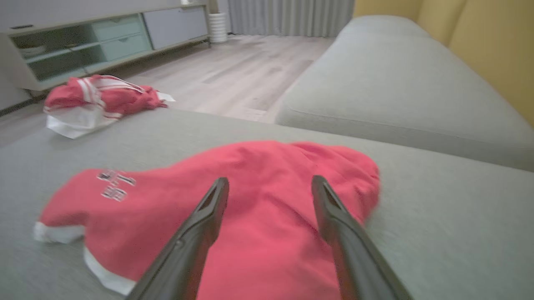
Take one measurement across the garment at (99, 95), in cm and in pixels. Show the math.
Real size ≈ 9.1 cm
Edges: (93, 75), (109, 124)
Apparent size = √((109 - 93)² + (124 - 75)²) = 52 px
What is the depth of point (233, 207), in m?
0.158
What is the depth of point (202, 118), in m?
0.384
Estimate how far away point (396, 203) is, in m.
0.200
